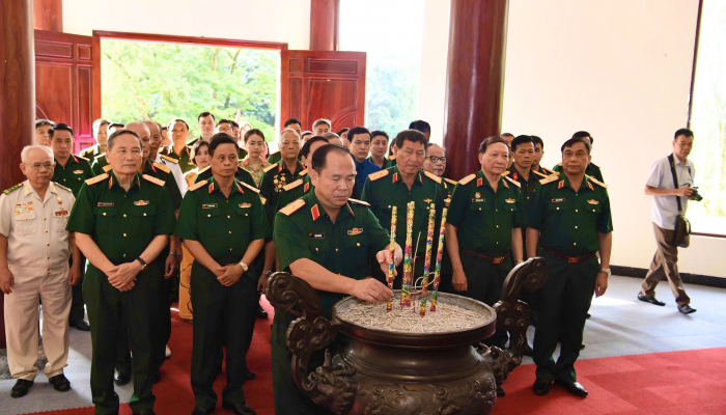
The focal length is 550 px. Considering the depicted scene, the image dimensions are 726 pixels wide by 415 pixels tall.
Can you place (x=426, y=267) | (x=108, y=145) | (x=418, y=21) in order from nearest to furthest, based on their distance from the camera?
1. (x=426, y=267)
2. (x=108, y=145)
3. (x=418, y=21)

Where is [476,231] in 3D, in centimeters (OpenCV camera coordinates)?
(74, 16, 357)

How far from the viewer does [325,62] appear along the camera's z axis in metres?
8.32

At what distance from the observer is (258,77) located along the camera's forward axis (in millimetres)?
15586

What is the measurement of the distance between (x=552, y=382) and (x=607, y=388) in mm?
358

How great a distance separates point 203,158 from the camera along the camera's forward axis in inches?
186

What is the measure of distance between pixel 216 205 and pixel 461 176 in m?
2.29

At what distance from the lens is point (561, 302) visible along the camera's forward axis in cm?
358

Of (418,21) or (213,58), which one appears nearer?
(418,21)

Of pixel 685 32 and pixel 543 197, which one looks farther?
pixel 685 32

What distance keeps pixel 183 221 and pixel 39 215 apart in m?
0.99

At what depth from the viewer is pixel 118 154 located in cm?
287

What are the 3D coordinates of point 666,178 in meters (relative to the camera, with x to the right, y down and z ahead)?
(3.25, -0.31, 5.88)

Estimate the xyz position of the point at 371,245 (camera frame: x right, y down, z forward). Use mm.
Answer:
(38, 162, 2352)

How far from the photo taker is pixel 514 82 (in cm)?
772

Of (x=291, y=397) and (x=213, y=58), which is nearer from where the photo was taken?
(x=291, y=397)

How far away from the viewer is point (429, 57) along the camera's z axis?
27.0ft

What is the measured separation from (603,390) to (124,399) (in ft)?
9.81

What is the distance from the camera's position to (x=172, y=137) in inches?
224

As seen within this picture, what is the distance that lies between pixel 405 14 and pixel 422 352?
11339 mm

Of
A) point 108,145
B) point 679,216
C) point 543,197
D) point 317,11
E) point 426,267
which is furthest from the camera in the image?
point 317,11

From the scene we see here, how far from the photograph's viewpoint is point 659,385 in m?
3.72

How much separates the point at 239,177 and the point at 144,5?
5778 millimetres
